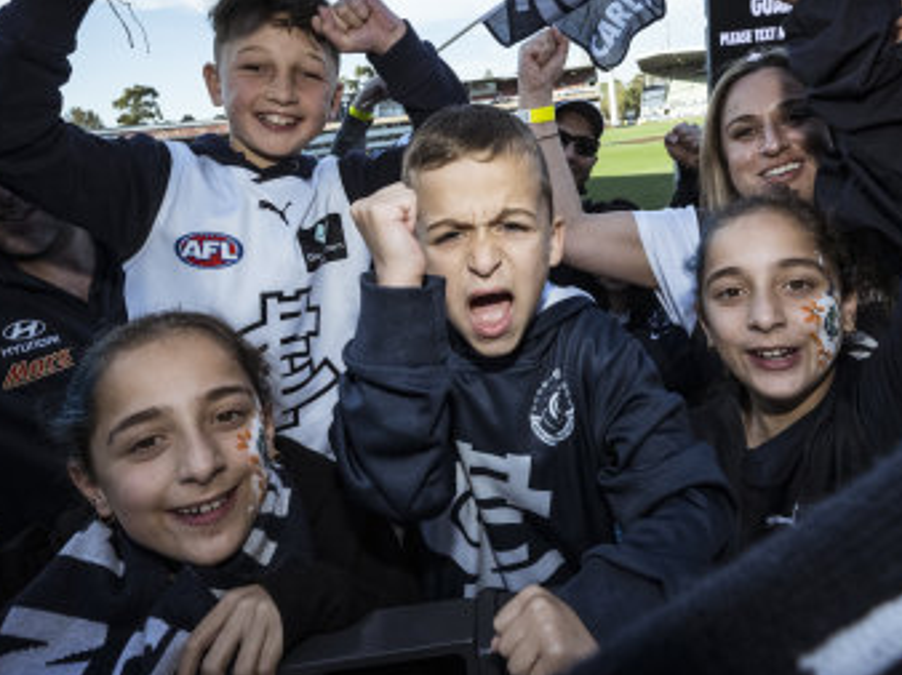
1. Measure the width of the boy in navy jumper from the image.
13.1 inches
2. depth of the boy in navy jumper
32.9 inches
